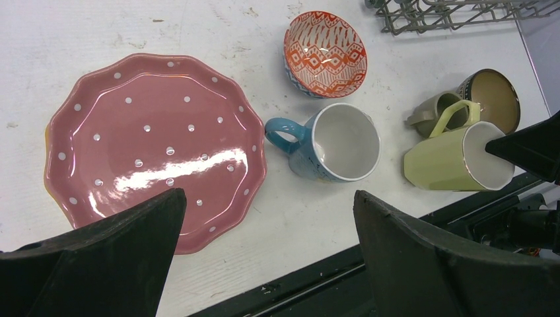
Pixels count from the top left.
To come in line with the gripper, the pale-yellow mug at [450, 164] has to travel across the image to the left.
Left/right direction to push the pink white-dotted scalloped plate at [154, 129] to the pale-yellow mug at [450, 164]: right.
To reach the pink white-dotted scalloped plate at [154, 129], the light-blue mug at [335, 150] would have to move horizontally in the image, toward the left.
